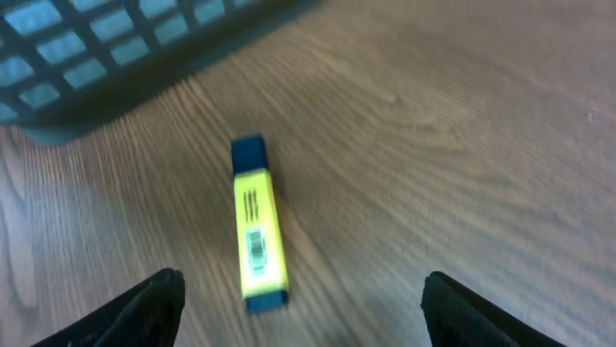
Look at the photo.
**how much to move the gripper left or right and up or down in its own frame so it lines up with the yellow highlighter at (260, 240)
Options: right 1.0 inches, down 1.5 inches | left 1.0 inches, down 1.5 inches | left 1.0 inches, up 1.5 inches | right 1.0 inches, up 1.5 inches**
left 1.0 inches, down 1.5 inches

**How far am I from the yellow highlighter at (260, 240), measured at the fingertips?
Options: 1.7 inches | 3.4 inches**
3.4 inches

